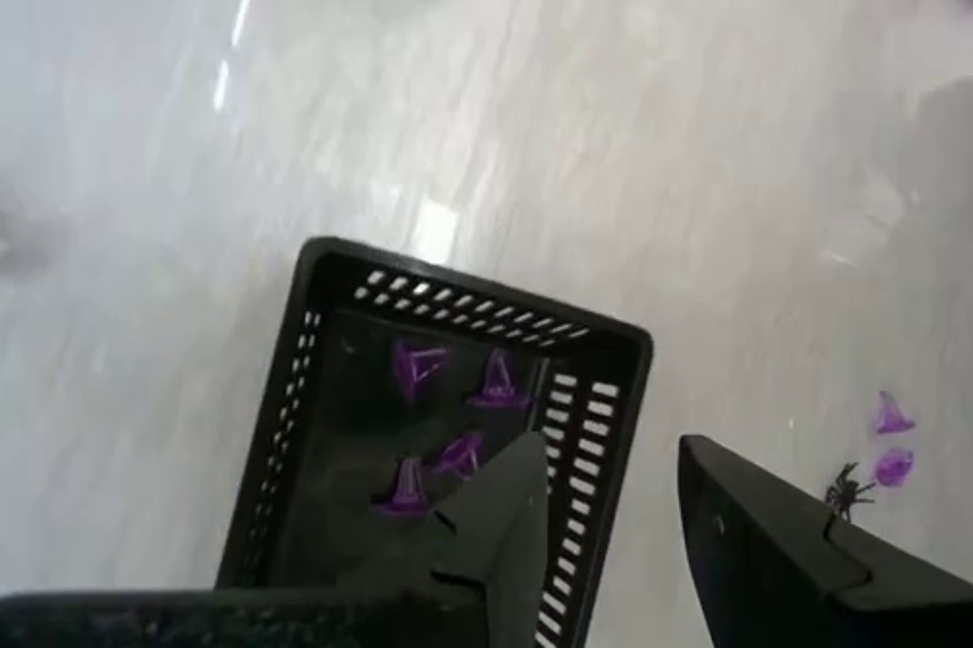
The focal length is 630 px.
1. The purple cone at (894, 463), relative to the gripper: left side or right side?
right
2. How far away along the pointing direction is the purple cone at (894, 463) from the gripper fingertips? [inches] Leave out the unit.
8.0
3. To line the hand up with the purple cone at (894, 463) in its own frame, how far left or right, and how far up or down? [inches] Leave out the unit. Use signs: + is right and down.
[6.8, 4.6]
